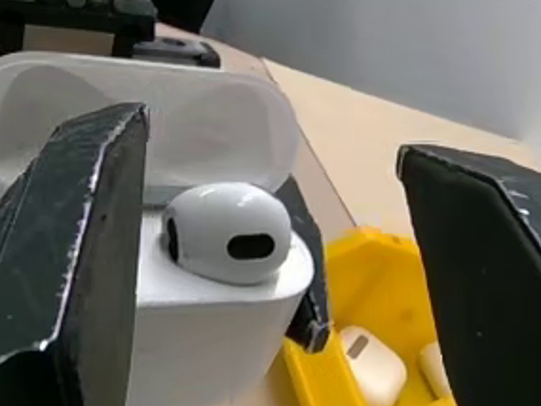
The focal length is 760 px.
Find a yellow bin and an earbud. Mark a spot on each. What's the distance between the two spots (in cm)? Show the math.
Yellow bin: pixel (374, 272), depth ≈ 38.1 cm
Earbud: pixel (226, 230), depth ≈ 10.8 cm
Difference in the image plane ≈ 10.0 cm
Depth difference = 38.1 − 10.8 = 27.3 cm
Distance = √(difference in the image plane² + depth difference²) = √(10.0² + 27.3²) = 29.1 cm
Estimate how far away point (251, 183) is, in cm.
12.7
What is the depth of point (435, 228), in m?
0.094
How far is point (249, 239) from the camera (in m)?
0.110
